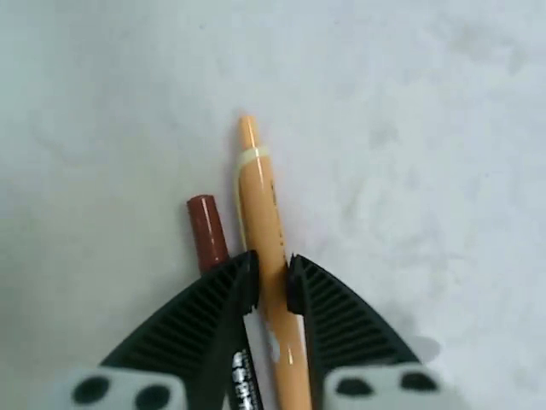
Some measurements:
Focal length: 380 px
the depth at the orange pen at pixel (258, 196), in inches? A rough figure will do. 5 in.
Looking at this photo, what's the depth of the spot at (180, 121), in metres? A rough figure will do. 0.13 m.
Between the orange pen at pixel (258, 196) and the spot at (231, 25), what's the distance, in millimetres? 58 mm.
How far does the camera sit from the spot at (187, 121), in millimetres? 132 mm.
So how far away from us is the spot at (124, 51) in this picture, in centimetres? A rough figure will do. 13 cm.
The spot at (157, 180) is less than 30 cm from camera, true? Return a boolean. True
